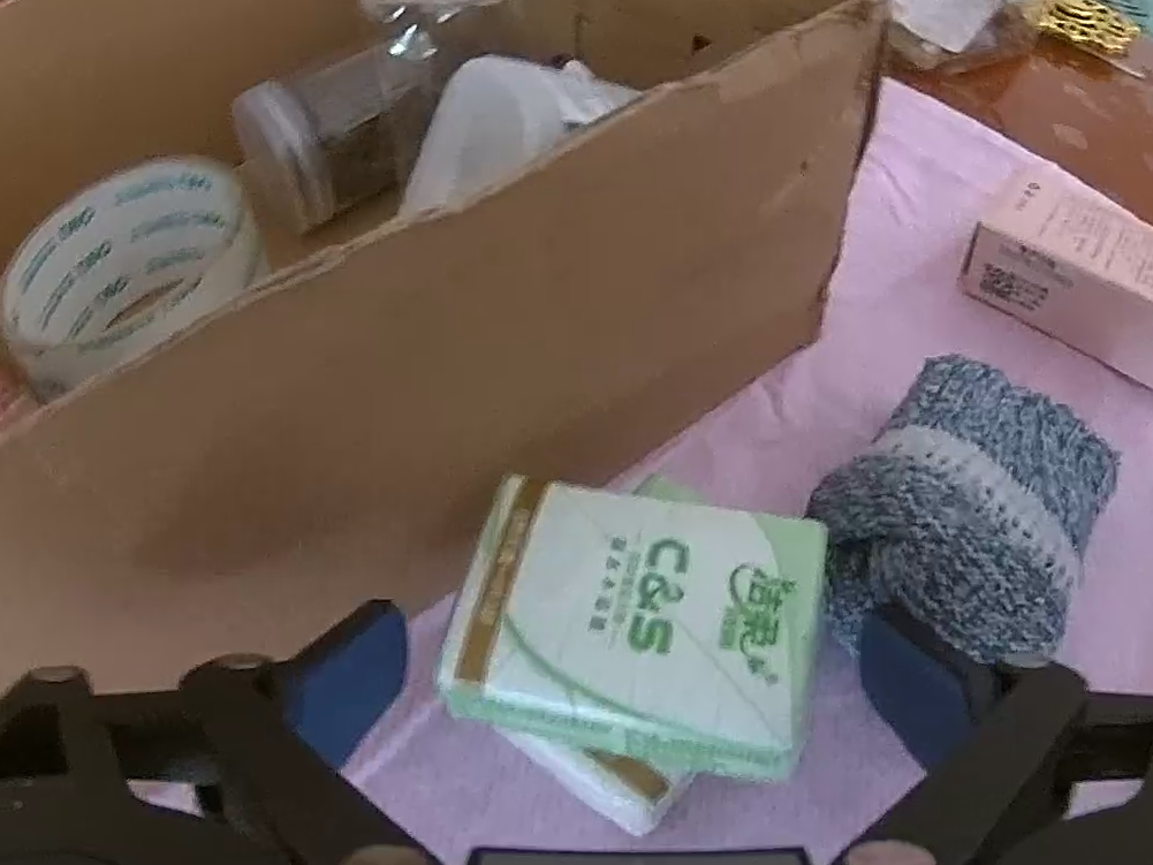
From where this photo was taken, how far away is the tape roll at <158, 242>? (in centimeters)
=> About 24.3cm.
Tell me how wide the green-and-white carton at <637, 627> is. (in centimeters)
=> About 6.1cm.
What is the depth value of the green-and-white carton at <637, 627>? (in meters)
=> About 0.140m.
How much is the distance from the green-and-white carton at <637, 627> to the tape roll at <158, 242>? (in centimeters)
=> About 20.7cm.
